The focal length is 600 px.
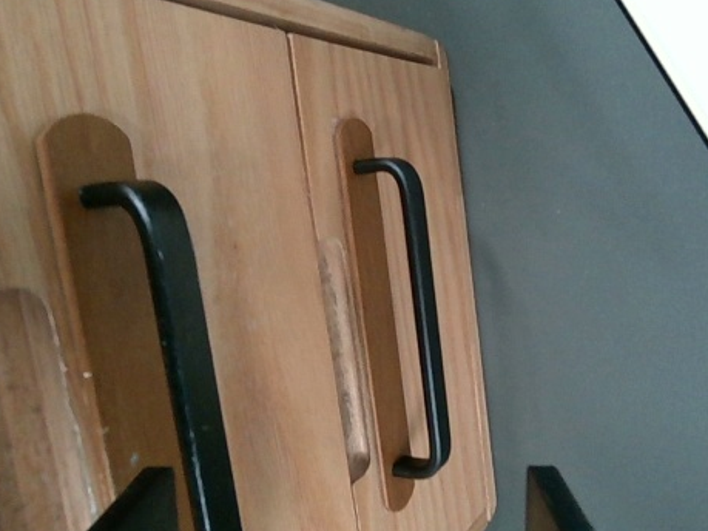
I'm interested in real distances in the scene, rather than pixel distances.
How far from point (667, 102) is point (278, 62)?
0.225 meters

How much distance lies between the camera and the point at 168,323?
0.167 metres

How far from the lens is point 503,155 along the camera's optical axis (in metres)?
0.398

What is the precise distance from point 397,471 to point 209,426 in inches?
6.74

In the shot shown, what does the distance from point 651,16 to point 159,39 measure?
26.9cm

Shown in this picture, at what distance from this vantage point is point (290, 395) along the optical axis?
0.850 ft

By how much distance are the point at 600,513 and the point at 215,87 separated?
0.370m

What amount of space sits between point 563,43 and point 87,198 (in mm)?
300

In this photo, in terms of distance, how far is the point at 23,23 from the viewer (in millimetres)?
174

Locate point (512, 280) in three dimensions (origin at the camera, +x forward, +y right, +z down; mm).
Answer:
(410, 111, 10)

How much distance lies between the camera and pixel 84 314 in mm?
179

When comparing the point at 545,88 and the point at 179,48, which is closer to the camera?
the point at 179,48

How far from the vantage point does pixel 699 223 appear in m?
0.335

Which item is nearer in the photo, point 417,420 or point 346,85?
point 346,85

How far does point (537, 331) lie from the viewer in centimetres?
40.5

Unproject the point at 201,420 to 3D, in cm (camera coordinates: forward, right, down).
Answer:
(17.3, -4.4, 4.5)

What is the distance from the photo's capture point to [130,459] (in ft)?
0.614

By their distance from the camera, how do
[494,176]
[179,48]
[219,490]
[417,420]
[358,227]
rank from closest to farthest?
[219,490] < [179,48] < [358,227] < [417,420] < [494,176]

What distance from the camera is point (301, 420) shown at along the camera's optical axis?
264mm

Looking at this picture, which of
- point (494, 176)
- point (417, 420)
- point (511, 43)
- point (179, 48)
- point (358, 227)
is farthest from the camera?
point (494, 176)

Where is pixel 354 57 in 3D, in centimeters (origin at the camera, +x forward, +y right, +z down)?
(31.4, 0.0, -10.9)

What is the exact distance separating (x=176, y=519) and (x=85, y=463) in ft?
0.181
